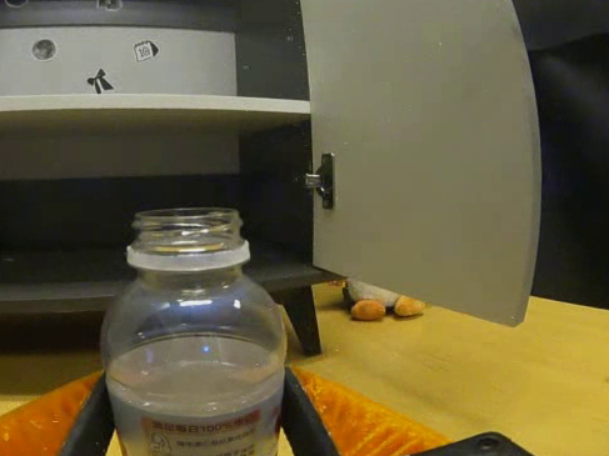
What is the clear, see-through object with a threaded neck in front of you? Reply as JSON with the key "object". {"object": "bottle"}
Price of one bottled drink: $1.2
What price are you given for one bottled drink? The price given for one bottled drink is $1.2.
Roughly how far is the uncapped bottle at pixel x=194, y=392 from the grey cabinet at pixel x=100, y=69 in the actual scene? About 581 mm.
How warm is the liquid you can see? Can't tell from a photo.
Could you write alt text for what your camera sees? An open clear plastic bottle held in front of a small grey cabinet with its door open, on a pale wooden surface.
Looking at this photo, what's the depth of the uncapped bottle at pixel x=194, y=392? About 99 mm.
